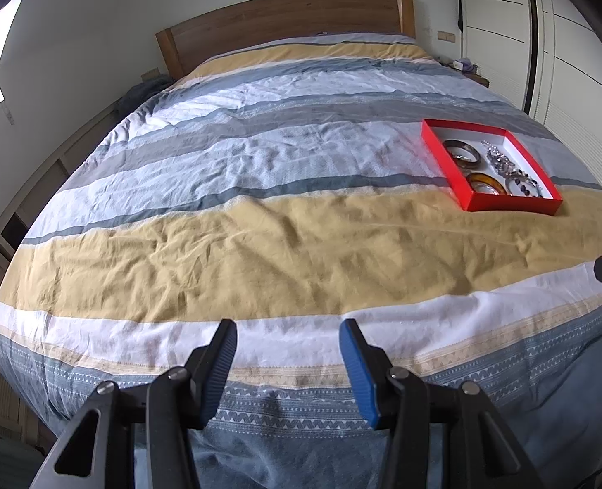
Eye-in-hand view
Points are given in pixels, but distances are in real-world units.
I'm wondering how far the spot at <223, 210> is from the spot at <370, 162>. Around 0.224 m
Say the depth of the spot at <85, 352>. Around 0.204 m
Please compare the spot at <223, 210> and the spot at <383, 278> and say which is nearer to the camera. The spot at <383, 278>
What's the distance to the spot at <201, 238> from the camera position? Around 0.298 m
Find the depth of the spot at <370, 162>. Around 0.358 m
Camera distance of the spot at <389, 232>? Around 0.257 m
